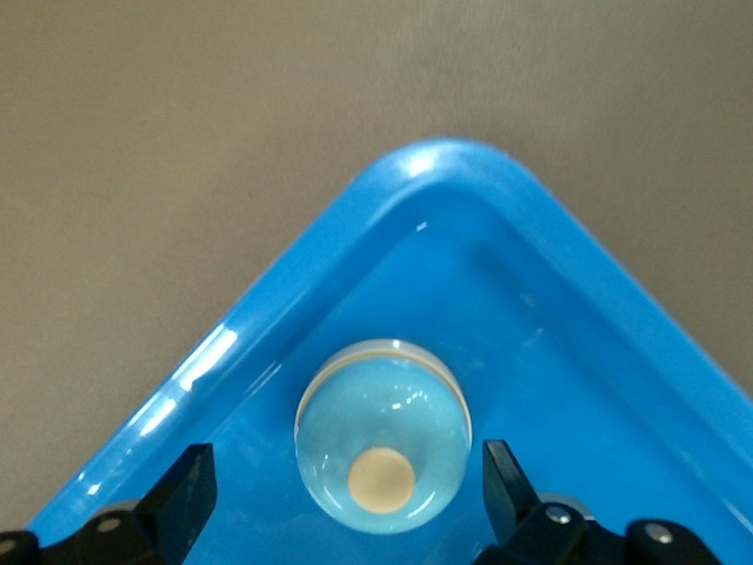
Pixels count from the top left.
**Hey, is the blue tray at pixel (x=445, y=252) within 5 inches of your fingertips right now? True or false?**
True

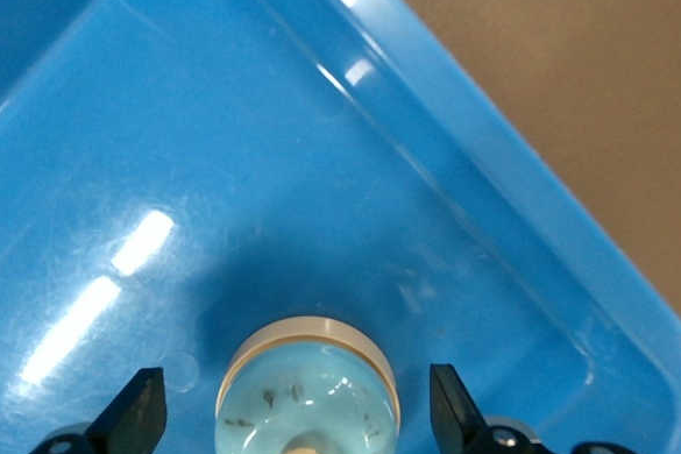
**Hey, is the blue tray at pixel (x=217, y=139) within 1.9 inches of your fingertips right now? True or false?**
False

